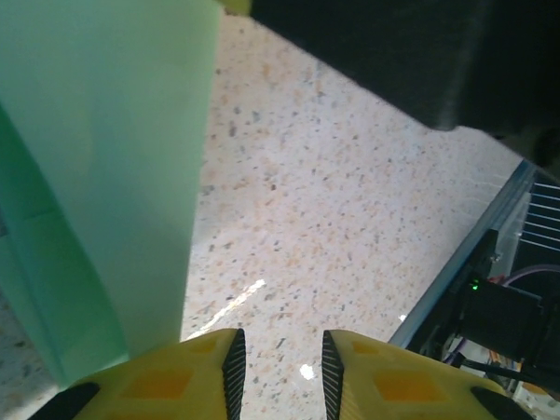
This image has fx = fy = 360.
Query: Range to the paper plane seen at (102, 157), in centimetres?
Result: 8.1 cm
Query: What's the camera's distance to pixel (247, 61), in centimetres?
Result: 10.3 cm
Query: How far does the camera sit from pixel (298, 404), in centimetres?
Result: 18.6 cm
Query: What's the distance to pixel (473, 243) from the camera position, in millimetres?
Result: 377 mm
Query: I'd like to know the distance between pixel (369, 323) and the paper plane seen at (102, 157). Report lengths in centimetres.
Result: 19.3 cm
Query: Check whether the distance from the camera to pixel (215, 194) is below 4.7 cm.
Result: no
